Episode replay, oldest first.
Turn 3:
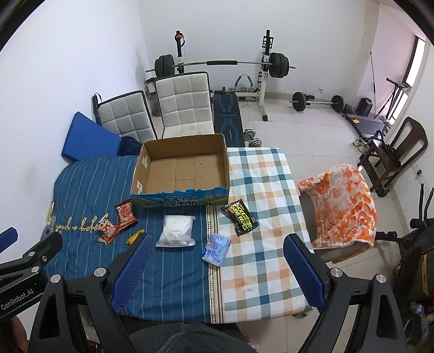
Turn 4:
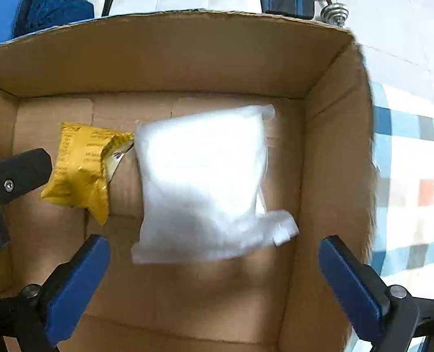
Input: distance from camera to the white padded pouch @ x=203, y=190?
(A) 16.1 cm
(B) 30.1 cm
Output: (A) 16.1 cm
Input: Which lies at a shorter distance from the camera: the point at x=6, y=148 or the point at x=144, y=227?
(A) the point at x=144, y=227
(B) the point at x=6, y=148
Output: (A) the point at x=144, y=227
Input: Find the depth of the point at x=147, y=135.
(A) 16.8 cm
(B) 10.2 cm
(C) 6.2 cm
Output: (A) 16.8 cm
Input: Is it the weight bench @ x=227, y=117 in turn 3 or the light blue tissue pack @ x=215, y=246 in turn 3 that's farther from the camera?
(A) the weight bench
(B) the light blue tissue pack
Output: (A) the weight bench
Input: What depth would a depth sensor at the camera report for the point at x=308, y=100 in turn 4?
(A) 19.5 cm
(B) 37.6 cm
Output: (A) 19.5 cm
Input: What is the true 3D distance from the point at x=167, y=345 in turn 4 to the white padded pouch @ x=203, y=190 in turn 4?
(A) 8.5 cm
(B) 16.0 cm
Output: (B) 16.0 cm
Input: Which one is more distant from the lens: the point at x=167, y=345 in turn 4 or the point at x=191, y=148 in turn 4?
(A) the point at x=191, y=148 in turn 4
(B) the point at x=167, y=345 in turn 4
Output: (B) the point at x=167, y=345 in turn 4
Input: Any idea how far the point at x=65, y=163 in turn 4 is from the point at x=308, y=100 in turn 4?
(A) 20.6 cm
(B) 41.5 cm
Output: (A) 20.6 cm
